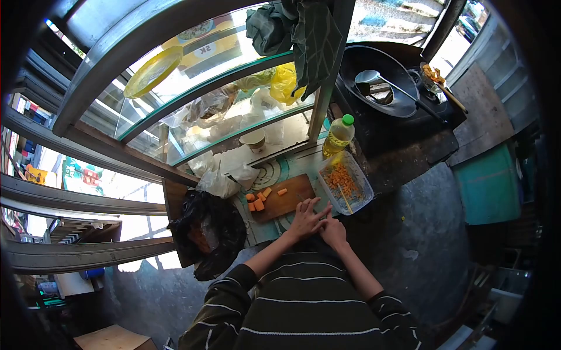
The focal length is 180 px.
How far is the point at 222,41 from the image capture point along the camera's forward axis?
0.390 meters

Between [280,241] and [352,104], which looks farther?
[352,104]

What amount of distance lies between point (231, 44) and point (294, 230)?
1.912ft

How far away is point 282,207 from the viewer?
61.9 cm

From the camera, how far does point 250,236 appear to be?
62.3 cm

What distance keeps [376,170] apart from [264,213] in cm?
45.3

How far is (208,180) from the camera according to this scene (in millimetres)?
449

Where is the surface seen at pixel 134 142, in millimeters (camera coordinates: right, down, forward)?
(-524, -145, 520)

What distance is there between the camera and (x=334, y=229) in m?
0.476

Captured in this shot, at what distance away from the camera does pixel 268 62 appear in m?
0.271

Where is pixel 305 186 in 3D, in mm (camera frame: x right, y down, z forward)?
(113, 23, 631)

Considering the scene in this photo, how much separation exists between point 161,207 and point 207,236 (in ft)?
0.649

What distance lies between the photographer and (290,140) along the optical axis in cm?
64.6

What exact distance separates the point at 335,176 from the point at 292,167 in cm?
16.4

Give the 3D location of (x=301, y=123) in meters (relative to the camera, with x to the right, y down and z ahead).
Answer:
(0.107, -0.215, 0.649)

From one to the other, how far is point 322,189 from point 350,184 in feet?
0.362

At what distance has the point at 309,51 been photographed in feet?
0.619

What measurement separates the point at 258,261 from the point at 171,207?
0.331 m

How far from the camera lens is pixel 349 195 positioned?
2.005ft
